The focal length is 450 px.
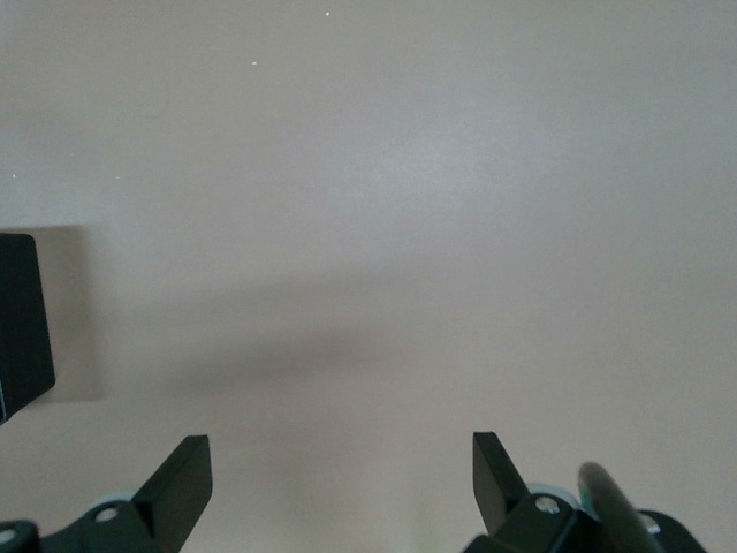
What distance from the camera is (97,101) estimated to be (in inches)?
23.04

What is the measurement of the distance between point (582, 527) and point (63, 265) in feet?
2.31

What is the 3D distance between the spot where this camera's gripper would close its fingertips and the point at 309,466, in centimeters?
54.7

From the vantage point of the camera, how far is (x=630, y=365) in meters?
0.64

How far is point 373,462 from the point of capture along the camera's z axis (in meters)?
0.66

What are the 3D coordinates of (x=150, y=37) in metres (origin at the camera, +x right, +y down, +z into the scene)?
(-0.288, -0.313, 0.574)

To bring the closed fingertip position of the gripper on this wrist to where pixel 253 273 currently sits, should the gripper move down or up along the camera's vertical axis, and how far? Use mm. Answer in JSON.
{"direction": "up", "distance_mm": 66}

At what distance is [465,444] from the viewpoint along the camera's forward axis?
0.65m

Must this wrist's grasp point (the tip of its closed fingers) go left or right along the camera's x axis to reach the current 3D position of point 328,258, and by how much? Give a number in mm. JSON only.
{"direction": "left", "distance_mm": 48}

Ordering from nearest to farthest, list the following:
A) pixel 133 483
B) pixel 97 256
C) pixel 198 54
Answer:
1. pixel 198 54
2. pixel 97 256
3. pixel 133 483

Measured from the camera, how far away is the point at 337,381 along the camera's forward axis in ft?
2.10

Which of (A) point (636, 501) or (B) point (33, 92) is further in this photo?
(A) point (636, 501)

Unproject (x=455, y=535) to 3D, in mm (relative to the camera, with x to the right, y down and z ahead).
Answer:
(128, 392, 675)

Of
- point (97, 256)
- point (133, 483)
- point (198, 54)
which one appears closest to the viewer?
point (198, 54)

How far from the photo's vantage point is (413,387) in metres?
0.64

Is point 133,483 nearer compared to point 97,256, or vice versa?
point 97,256

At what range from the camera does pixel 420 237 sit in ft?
2.00

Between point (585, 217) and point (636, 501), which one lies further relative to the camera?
point (636, 501)

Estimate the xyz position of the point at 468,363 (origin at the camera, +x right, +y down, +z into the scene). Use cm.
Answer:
(13.8, 12.1, 63.6)

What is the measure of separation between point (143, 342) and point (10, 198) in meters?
0.26

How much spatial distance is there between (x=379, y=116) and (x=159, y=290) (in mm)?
386

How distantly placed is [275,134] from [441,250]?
272mm

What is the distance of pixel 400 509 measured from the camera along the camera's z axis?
2.195ft

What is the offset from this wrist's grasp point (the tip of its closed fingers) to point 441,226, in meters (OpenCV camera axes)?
(0.106, -0.130, 0.444)

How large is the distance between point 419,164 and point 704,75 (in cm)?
38.9

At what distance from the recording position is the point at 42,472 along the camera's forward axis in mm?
660

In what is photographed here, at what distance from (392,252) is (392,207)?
6.1 centimetres
